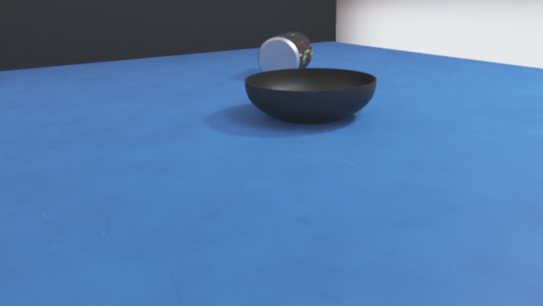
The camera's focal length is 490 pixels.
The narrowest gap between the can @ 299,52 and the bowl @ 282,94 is 15 centimetres.
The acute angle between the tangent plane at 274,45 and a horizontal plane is 89 degrees.
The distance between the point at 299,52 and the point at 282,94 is 31 centimetres.
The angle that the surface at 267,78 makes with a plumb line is 8 degrees.
